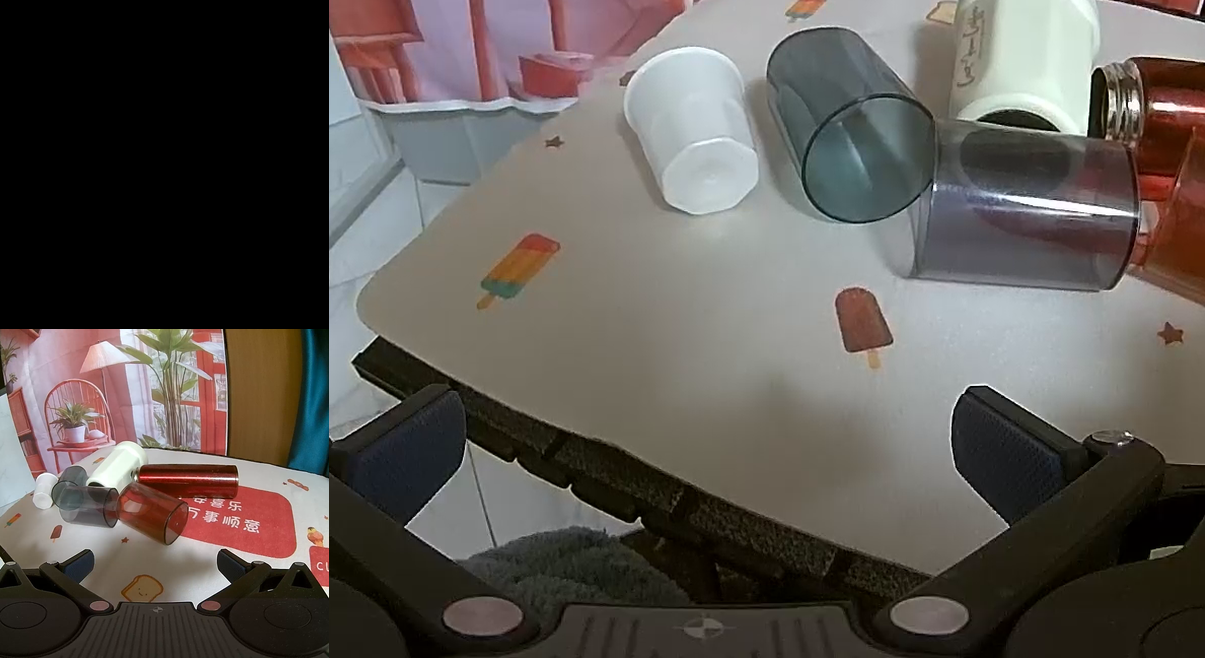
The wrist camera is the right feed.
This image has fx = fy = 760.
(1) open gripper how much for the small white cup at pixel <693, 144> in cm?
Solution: 5.5
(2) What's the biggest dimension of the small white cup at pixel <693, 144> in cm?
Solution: 8.5
